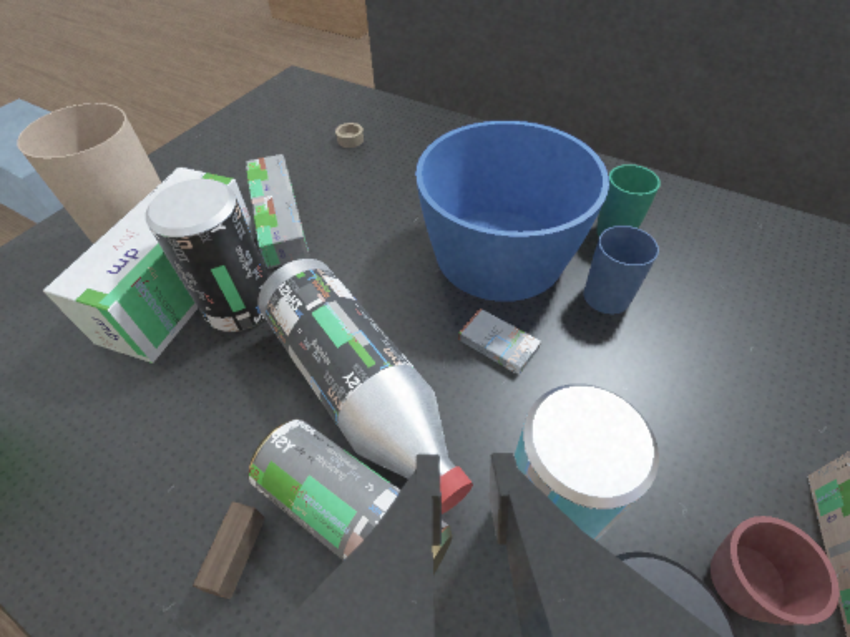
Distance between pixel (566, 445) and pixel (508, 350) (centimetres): 17.1
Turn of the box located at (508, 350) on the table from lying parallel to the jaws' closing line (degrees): 38
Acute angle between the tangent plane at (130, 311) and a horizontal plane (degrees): 90
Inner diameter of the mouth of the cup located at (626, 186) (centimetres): 4.2
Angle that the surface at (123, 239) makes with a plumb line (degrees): 90
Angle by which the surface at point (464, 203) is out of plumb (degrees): 13
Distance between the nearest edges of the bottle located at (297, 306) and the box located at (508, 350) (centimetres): 6.4
